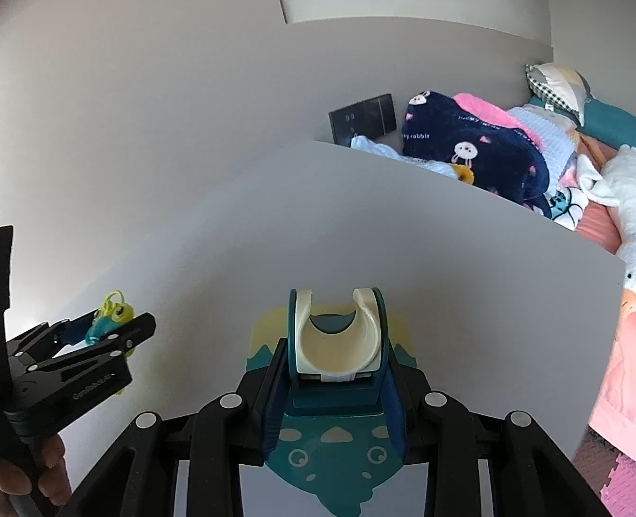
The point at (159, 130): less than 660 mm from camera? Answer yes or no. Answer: yes
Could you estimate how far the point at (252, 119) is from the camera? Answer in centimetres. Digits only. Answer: 39
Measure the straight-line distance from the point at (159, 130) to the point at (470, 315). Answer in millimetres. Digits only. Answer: 401
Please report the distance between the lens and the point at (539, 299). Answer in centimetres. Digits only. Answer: 17
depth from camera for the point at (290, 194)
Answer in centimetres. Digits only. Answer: 35
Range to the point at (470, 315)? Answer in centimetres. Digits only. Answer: 18
